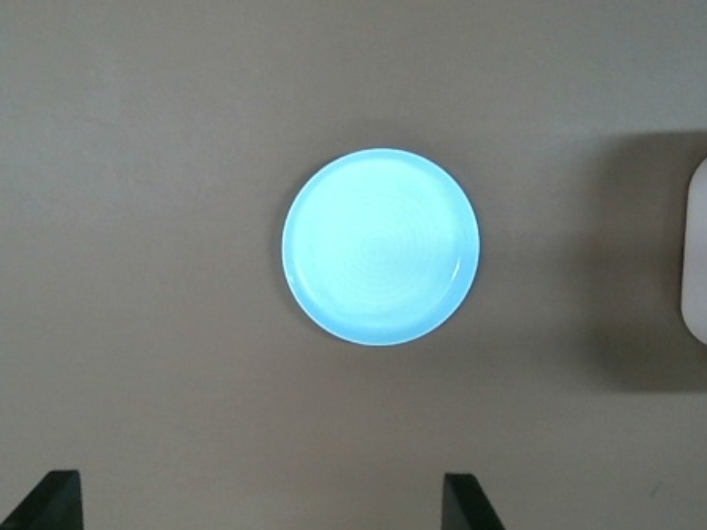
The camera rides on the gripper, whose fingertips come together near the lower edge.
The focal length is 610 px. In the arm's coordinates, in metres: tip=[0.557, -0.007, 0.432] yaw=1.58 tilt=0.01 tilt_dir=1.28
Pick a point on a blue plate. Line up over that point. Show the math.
Blue plate: pixel (381, 245)
Where the gripper would land: (287, 299)
Offset right in the image ~ 0.091 m
Offset up in the image ~ 0.052 m
Image right, in the arm's axes = (cos(yaw), sin(yaw)) = (cos(1.58), sin(1.58)) = (-0.009, 1.000)
Image up, in the arm's axes = (-sin(yaw), cos(yaw)) = (-1.000, -0.009)
Move = offset right * image right + offset up * image up = 0.091 * (-0.009, 1.000) + 0.052 * (-1.000, -0.009) = (-0.053, 0.091) m
New position = tip + move = (0.557, -0.007) + (-0.053, 0.091) = (0.504, 0.084) m
Length of the move = sqrt((-0.053)**2 + 0.091**2) = 0.105 m
Lined up before moving (within 0.02 m)? 0.105 >= 0.02, so no
